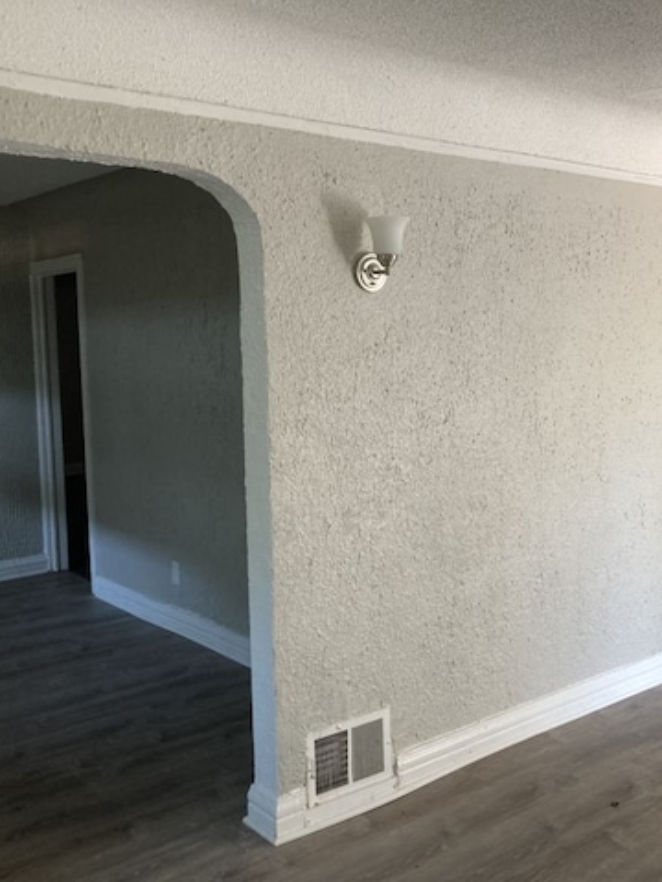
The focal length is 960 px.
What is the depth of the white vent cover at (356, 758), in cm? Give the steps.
Edges: (388, 708), (310, 808)
True size ≈ 39.4 cm
Size in the image = √((388 − 310)² + (808 − 708)²) = 127 px
Depth = focal length × true size ÷ size in the image = 960 × 39.4 ÷ 127 = 297.8 cm
